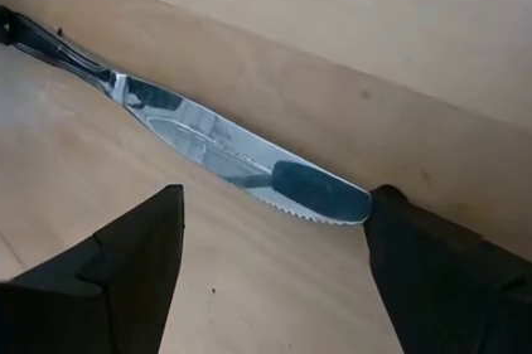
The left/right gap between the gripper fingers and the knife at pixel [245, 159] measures 8 millimeters to the left.
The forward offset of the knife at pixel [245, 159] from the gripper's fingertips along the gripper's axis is 18 millimeters.
